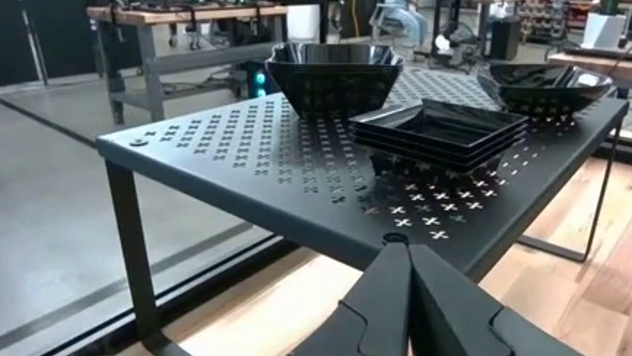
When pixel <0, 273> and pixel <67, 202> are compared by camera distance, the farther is pixel <67, 202>.
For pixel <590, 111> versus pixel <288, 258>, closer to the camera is pixel <590, 111>.
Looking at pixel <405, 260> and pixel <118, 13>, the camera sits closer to pixel <405, 260>.
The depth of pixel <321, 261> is 17.2 in.
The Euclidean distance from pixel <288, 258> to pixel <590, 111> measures 11.2 in.
